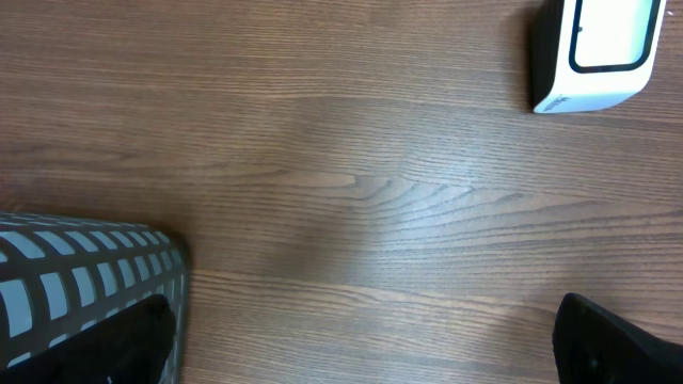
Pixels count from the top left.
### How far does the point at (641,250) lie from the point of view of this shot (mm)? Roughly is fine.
376 mm

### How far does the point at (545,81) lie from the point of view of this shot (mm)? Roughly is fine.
346 mm

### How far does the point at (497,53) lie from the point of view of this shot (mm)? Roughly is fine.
386 mm

